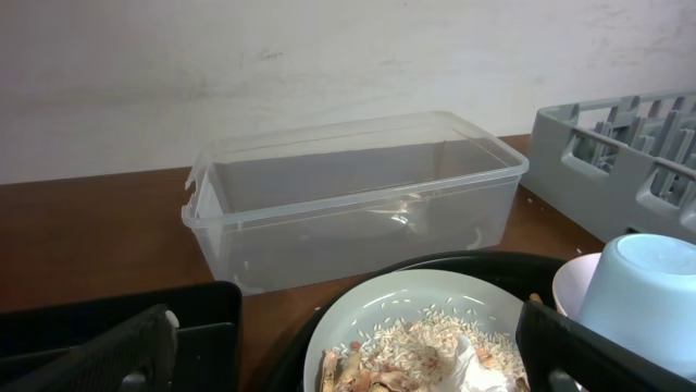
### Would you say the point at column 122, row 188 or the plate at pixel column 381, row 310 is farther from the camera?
point at column 122, row 188

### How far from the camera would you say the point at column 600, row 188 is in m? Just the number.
0.386

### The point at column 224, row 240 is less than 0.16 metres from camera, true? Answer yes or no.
no

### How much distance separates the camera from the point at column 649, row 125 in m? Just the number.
0.505

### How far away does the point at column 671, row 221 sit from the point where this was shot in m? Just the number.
0.308

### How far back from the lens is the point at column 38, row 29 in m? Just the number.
0.478

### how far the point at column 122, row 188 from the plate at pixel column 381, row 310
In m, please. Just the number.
0.469

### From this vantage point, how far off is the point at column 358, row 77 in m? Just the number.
0.568

